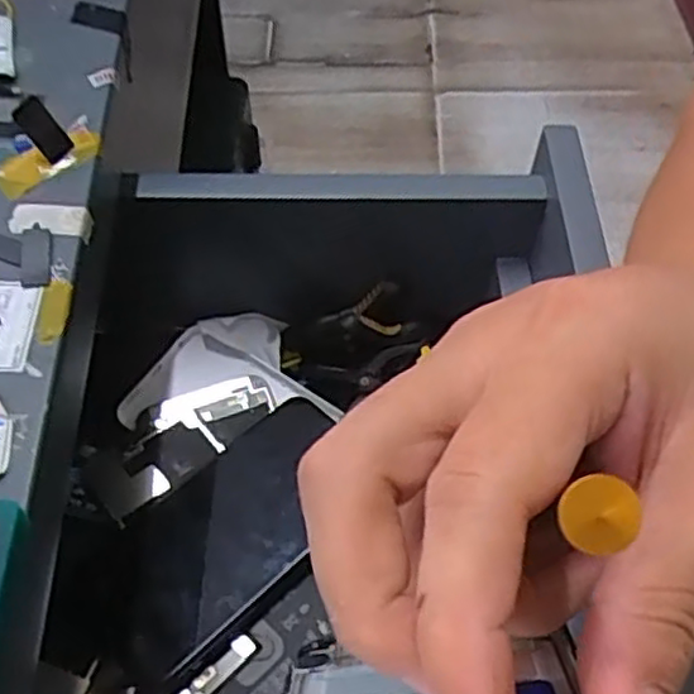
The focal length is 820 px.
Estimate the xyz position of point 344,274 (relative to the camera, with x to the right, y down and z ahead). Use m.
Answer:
(-0.001, -0.039, 0.459)

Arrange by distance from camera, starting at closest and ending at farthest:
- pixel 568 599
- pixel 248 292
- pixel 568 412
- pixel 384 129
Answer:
pixel 568 412, pixel 568 599, pixel 248 292, pixel 384 129

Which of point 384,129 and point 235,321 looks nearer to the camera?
point 235,321

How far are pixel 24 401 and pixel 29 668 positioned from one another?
0.150m

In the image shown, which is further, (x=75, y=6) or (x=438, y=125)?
(x=438, y=125)

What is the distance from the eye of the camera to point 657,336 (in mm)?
175

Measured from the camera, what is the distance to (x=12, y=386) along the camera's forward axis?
28.1 centimetres

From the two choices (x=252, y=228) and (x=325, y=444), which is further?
(x=252, y=228)

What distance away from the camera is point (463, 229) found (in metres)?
0.428

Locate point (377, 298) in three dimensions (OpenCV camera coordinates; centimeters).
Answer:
(1.7, -2.6, 44.8)

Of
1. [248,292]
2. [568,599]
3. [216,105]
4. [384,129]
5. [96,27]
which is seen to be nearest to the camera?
[568,599]

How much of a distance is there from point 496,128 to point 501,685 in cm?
144.9

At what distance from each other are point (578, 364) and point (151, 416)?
31.3cm

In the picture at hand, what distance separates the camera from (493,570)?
0.479 ft

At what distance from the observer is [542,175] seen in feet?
1.373

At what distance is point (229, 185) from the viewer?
41.3cm

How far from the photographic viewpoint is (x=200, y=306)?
46.9 cm

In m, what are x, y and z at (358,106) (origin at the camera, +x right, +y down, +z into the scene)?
(0.021, -0.432, 1.519)

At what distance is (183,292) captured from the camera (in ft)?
1.509

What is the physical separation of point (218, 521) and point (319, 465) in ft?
0.798

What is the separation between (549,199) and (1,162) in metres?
0.250

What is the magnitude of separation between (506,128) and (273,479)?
4.014 feet

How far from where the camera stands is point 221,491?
403mm
